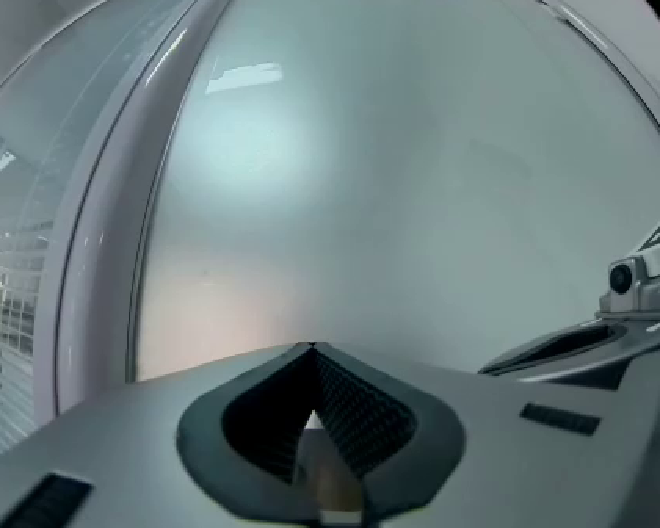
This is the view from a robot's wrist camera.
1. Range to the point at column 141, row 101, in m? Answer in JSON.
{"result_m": 0.151}
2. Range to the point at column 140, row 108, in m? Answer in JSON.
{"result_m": 0.149}
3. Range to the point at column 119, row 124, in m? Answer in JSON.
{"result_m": 0.140}
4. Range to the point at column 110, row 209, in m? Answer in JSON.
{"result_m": 0.128}
